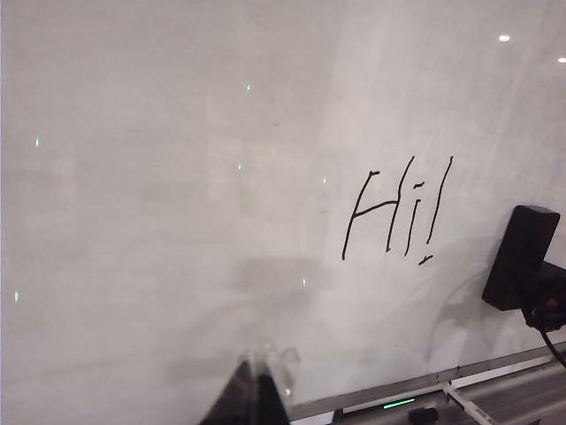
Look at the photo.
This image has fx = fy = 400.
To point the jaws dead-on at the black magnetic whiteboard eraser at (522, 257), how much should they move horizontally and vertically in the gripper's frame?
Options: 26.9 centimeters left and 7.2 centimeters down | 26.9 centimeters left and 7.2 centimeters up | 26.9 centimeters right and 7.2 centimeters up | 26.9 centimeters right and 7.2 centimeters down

26.9 centimeters right and 7.2 centimeters down

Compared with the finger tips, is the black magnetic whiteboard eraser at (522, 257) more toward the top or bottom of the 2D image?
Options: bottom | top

top

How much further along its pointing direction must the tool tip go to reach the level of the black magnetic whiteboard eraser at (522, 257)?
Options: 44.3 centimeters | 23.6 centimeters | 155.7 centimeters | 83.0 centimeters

23.6 centimeters

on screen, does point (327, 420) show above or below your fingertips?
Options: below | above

below

